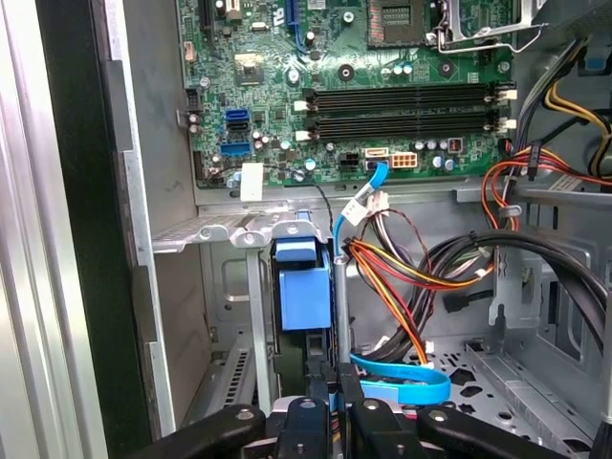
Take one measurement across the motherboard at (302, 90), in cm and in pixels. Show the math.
Actual size ≈ 23.6 cm
Opposite edges: (186, 94), (509, 83)
Size in pixels = √((509 − 186)² + (94 − 83)²) = 323 px
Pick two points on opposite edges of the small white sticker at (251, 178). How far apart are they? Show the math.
Actual size ≈ 2.5 cm
Opposite edges: (251, 163), (251, 201)
Size in pixels = 201 − 163 = 38 px
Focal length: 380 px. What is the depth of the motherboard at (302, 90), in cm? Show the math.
Depth = focal length × actual size ÷ size in pixels = 380 × 23.6 ÷ 323 = 27.8 cm
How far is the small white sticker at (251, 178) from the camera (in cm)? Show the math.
Depth = focal length × actual size ÷ size in pixels = 380 × 2.5 ÷ 38 = 25.0 cm
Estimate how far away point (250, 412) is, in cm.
10.6
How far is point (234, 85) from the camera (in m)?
0.282
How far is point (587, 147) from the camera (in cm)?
30.2
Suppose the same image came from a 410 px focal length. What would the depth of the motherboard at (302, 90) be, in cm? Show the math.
Depth = focal length × actual size ÷ size in pixels = 410 × 23.6 ÷ 323 = 30.0 cm
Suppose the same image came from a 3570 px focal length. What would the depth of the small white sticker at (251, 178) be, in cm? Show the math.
Depth = focal length × actual size ÷ size in pixels = 3570 × 2.5 ÷ 38 = 234.9 cm
